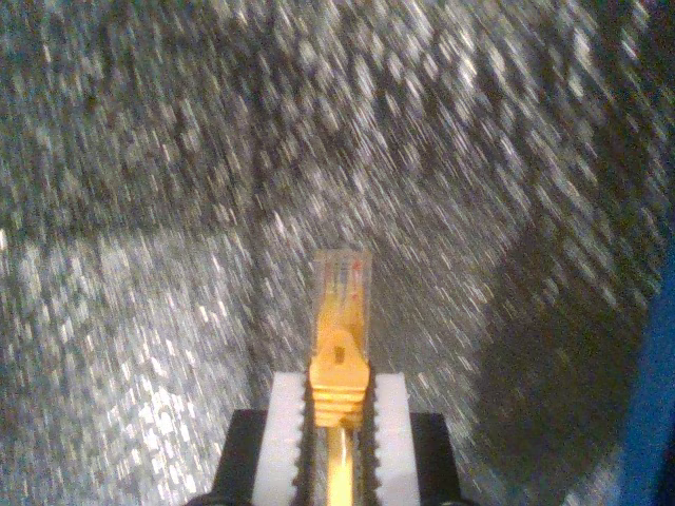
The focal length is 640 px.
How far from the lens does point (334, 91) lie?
21.3 cm

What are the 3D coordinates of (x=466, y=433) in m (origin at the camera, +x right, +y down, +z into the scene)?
(0.055, 0.083, 0.292)

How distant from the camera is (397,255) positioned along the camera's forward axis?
248 millimetres

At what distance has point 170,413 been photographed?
0.24 metres

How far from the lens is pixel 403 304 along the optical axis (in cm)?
25.8

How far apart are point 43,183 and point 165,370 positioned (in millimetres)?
78

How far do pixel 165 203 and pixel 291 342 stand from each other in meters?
0.07

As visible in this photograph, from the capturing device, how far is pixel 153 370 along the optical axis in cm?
23.3

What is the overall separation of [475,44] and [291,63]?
0.06 meters

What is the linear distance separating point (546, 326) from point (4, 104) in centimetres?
22.2

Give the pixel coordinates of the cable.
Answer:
(340, 348)

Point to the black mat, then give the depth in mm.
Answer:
(158, 211), 212 mm

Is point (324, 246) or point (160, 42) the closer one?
point (160, 42)

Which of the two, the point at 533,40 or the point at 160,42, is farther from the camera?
the point at 533,40

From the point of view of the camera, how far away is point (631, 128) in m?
0.26

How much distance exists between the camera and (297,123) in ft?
0.70

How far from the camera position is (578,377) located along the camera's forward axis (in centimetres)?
29.8

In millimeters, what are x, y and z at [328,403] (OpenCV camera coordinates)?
(-3, 30, 125)

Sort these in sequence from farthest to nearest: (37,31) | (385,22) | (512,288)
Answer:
(512,288)
(385,22)
(37,31)
